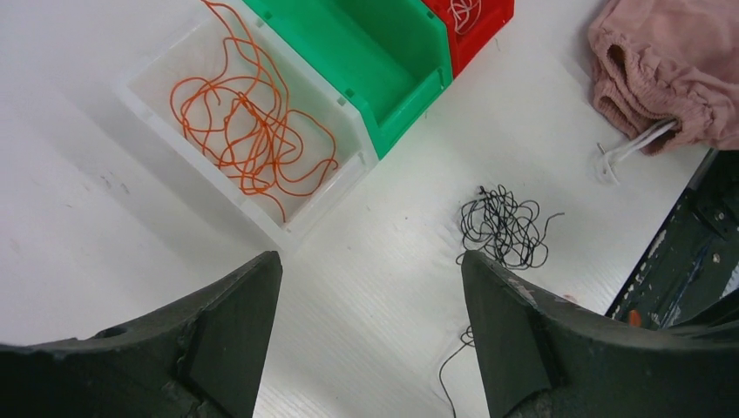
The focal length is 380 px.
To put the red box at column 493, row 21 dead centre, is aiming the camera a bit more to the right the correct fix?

Yes.

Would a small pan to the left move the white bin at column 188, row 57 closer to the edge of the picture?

No.

